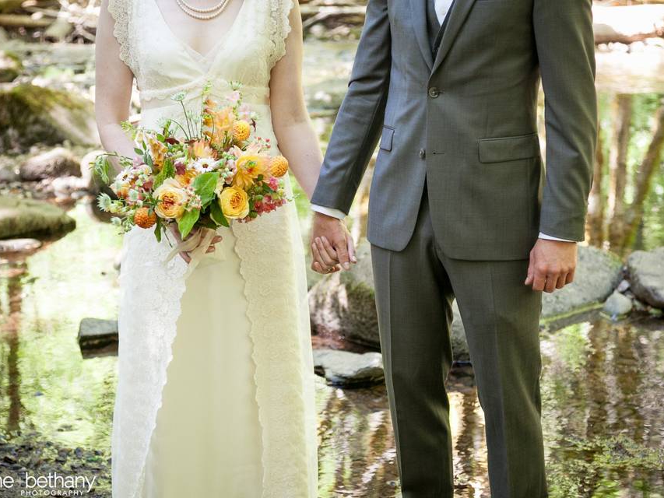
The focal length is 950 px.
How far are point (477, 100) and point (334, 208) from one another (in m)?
0.53

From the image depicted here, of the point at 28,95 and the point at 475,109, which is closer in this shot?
the point at 475,109

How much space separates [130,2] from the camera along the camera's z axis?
9.11 feet

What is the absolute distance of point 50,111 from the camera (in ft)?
32.4

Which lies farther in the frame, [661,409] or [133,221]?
[661,409]

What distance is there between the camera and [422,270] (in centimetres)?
251

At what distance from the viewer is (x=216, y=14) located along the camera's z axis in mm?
2791

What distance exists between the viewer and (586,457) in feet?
12.1

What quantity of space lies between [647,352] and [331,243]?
8.56 feet

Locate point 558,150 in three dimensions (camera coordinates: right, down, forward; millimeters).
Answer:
(557, -242, 2340)

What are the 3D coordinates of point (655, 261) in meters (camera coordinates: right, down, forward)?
(1.89, 0.08, 5.57)

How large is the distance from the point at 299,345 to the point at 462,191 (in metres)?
0.85

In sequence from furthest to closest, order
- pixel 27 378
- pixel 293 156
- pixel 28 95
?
pixel 28 95 → pixel 27 378 → pixel 293 156

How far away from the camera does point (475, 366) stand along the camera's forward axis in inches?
98.2

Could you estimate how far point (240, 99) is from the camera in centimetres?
257

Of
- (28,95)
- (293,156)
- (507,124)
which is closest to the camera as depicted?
(507,124)

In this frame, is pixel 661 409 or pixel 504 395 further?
pixel 661 409

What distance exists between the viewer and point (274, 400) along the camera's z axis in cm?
297

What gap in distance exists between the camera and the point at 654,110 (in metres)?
10.6

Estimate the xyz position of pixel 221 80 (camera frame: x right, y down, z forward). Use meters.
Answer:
(-0.32, -0.49, 2.78)

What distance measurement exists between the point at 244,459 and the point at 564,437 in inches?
59.1

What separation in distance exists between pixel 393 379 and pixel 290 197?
0.61m

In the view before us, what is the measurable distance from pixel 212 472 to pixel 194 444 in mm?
112
